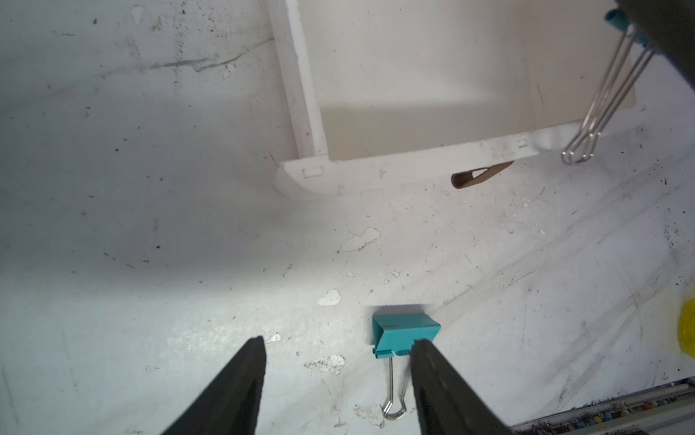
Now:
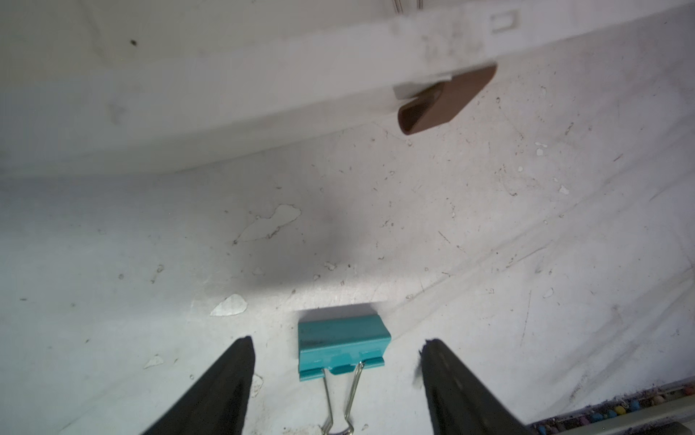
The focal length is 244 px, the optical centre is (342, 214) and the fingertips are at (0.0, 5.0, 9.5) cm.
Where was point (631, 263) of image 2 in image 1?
[591, 289]
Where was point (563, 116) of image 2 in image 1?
[538, 183]
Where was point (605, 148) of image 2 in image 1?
[566, 205]
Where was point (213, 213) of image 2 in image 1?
[327, 230]
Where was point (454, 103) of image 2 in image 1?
[488, 175]
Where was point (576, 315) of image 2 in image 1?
[558, 327]
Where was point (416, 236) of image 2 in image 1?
[451, 257]
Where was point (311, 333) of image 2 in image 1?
[385, 321]
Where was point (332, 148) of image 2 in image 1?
[401, 193]
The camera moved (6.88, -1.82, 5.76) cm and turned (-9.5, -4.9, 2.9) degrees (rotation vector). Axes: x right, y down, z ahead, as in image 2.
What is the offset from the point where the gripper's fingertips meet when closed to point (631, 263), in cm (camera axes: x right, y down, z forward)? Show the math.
In image 1: (591, 289)
Lens distortion: small, but non-square pixels can throw off triangulation
Estimated depth ≈ 20.3 cm
Right of the camera ≈ 24.2 cm
Down from the camera ≈ 3.8 cm
Offset = (right, down, depth) - fingertips = (24.2, 3.8, 20.3) - (0.0, 5.0, 9.5) = (24.2, -1.2, 10.8) cm
Between the fingers? no
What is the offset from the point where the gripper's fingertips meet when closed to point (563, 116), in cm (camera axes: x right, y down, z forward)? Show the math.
In image 1: (538, 183)
Lens distortion: small
With the camera's turn undone = (538, 183) rotated by (9.5, 4.9, -2.9) degrees = (581, 124)
Parallax in x = 581 - 563 = 18 px
Pixels from centre = 581 - 342 = 239 px
Depth = (focal length × move right - pixels from centre × move ahead) / parallax = (244 × 6.88 - 239 × 5.76) / 18 = (1678.72 - 1376.64) / 18 = 302.08 / 18 = 16.8 cm
Right of the camera ≈ 15.3 cm
Down from the camera ≈ -6.3 cm
Offset = (right, down, depth) - fingertips = (15.3, -6.3, 16.8) - (0.0, 5.0, 9.5) = (15.3, -11.3, 7.3) cm
Between the fingers? no
